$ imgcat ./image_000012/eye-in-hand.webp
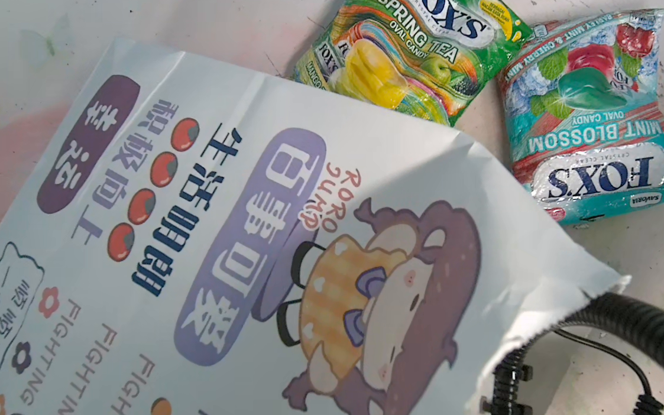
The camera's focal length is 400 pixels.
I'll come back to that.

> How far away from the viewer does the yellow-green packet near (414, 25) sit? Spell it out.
twenty-nine centimetres
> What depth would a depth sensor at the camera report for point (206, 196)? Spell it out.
sixteen centimetres
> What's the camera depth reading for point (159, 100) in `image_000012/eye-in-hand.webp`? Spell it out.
eighteen centimetres
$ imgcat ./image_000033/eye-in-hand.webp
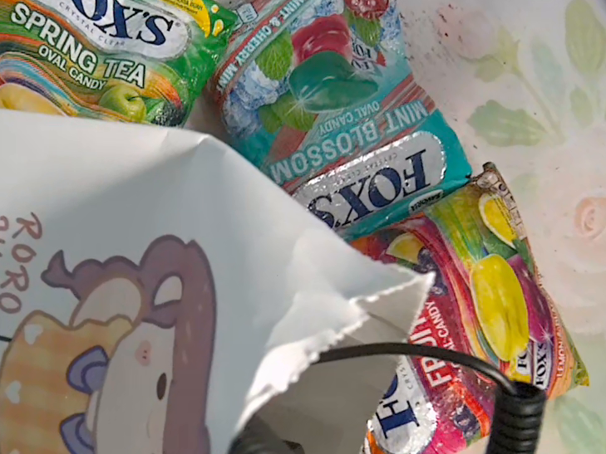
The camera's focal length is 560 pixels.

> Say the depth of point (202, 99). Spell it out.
thirty-two centimetres
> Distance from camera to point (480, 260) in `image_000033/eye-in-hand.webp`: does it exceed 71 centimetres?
no
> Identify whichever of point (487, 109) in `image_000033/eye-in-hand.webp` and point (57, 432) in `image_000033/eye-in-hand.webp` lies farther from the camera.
point (487, 109) in `image_000033/eye-in-hand.webp`
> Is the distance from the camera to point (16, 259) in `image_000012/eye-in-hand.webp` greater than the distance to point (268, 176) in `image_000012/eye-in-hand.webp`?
yes
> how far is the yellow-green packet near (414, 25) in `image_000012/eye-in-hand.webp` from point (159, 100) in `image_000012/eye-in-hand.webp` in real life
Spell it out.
nineteen centimetres
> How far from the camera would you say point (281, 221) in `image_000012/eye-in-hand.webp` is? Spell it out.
fourteen centimetres
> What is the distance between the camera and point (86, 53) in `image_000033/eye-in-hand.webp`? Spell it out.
twenty-eight centimetres
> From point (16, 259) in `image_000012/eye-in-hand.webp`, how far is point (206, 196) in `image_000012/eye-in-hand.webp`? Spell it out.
nine centimetres
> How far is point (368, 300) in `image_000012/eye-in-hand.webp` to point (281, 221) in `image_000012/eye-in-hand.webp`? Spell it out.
four centimetres
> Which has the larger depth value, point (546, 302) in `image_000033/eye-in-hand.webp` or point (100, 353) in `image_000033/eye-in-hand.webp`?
point (546, 302) in `image_000033/eye-in-hand.webp`
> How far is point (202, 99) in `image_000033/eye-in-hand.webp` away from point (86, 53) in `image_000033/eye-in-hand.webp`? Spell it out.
seven centimetres
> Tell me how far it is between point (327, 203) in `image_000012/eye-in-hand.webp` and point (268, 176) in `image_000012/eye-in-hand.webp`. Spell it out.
three centimetres
